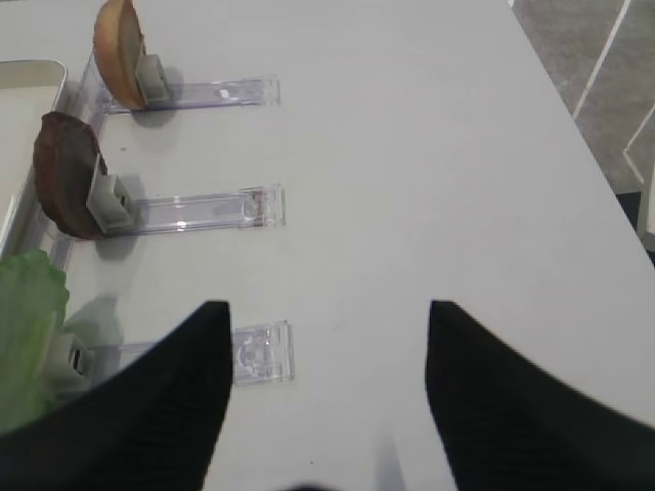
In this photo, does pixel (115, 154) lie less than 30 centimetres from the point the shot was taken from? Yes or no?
No

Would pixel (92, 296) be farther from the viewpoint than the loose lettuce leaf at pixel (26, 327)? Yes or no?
Yes

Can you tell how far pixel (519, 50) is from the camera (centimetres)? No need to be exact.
54 centimetres

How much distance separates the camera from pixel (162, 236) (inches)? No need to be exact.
15 inches

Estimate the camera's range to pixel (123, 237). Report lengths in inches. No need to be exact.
15 inches

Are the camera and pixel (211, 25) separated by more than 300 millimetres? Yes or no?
Yes

